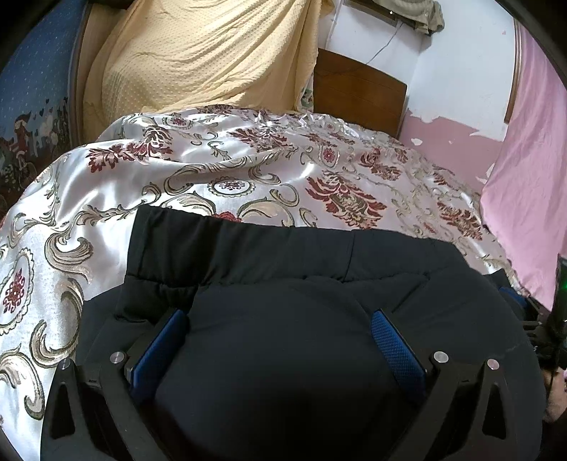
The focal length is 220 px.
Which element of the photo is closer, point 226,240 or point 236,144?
point 226,240

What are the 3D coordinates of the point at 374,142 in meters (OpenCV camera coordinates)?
(0.477, -0.467, 1.024)

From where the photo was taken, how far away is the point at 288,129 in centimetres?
77.4

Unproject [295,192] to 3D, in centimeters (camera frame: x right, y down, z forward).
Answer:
(1.8, -5.7, 32.5)

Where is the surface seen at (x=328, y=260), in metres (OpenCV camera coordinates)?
(0.034, 0.022, 0.160)

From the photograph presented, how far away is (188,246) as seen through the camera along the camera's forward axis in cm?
13.1

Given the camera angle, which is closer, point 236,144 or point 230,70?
point 236,144

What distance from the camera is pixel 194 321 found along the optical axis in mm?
109

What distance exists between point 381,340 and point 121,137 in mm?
491

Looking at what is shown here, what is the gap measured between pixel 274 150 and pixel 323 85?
1163mm

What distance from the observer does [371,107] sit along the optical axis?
1.289m

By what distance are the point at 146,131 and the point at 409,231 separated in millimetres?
479

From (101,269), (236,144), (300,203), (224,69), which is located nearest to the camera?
(101,269)

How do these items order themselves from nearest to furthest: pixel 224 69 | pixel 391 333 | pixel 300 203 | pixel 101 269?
pixel 391 333 → pixel 101 269 → pixel 300 203 → pixel 224 69

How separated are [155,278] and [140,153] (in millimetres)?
238

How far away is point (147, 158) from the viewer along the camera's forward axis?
236 millimetres

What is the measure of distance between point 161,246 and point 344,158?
514mm

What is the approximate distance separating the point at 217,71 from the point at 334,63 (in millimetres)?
816

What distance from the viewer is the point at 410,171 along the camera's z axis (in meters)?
0.736

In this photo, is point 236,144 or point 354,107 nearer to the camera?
point 236,144

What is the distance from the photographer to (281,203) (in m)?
0.282

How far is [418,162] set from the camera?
2.850ft

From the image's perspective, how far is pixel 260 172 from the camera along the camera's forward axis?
0.351m
